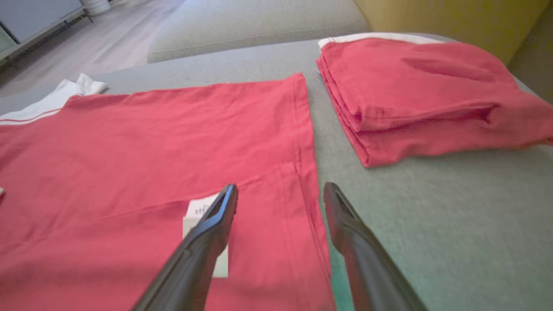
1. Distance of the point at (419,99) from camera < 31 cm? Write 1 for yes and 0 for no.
1
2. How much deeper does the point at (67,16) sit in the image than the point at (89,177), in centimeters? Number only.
171
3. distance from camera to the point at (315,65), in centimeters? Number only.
26
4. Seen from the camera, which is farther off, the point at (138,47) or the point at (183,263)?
point at (138,47)
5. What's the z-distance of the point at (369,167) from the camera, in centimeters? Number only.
16
